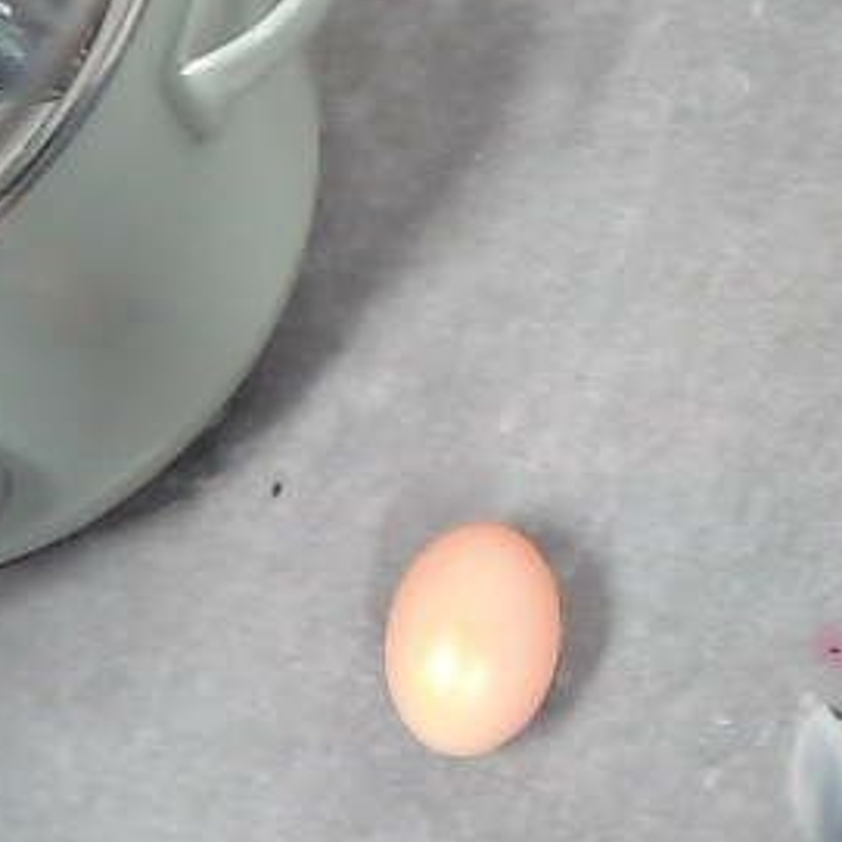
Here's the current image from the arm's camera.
Would you mind estimating how wide the egg at (473, 613) is? Reply in plain English. 4.2 cm or so.
